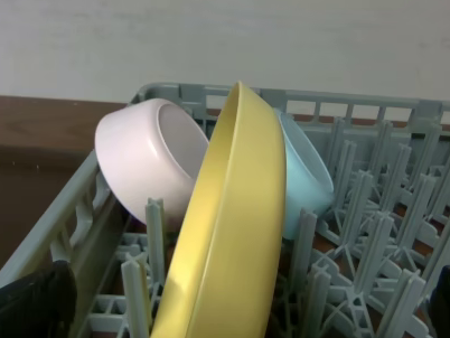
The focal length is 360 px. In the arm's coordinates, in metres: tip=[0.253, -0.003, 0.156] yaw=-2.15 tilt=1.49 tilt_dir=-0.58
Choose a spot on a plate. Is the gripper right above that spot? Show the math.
Plate: pixel (231, 221)
Going straight down, the gripper lands at: (249, 296)
Offset right in the picture ≈ -0.005 m
Offset up in the picture ≈ 0.006 m
Picture right, in the arm's axes = (cos(yaw), sin(yaw)) = (cos(-2.15), sin(-2.15)) = (-0.547, -0.837)
Picture up, in the arm's axes = (-sin(yaw), cos(yaw)) = (0.837, -0.547)
Move = offset right * picture right + offset up * picture up = -0.005 * (-0.547, -0.837) + 0.006 * (0.837, -0.547) = (0.008, 0.001) m
New position = tip + move = (0.253, -0.003) + (0.008, 0.001) = (0.261, -0.002) m
Distance to move = sqrt(0.008^2 + 0.001^2) = 0.008 m
Lined up (within 0.02 m)? 0.008 < 0.02, so yes
